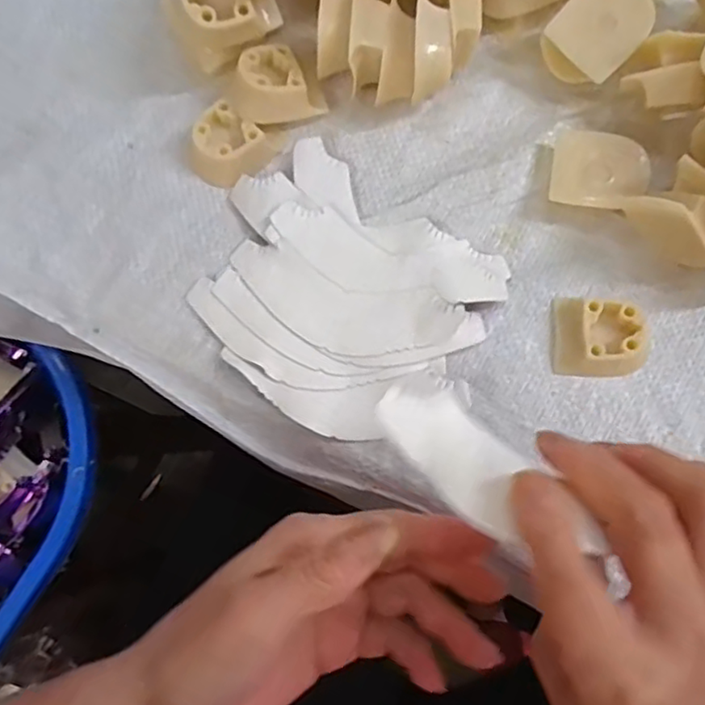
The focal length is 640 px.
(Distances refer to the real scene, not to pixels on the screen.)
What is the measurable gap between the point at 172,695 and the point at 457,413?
130mm

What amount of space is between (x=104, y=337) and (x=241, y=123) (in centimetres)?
12.6

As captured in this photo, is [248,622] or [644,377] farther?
[644,377]

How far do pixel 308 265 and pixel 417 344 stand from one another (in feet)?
0.217

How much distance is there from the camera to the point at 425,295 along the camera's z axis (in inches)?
11.87

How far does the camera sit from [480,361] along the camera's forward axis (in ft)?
0.996

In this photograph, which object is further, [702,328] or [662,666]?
[702,328]

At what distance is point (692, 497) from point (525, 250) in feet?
0.532

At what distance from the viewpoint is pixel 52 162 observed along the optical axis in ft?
1.119

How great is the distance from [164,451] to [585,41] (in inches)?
28.43

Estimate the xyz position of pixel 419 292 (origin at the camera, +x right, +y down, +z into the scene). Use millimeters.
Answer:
(33, -29, 302)

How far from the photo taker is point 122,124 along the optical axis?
34.6 centimetres

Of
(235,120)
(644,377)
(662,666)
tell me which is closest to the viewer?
(662,666)

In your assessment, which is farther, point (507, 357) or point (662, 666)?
point (507, 357)

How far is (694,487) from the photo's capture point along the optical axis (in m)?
0.185

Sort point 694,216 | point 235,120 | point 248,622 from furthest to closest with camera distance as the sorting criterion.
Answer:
point 235,120 > point 694,216 > point 248,622

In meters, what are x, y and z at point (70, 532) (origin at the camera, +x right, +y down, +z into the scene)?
(-0.170, 0.110, 0.403)

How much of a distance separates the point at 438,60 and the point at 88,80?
0.187m

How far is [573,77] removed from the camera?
31.5 centimetres

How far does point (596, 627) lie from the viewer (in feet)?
0.570

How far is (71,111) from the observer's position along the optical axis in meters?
0.346

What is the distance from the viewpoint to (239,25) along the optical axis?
1.001 ft

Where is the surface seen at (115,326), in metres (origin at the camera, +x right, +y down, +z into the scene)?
(-0.114, -0.013, 0.323)
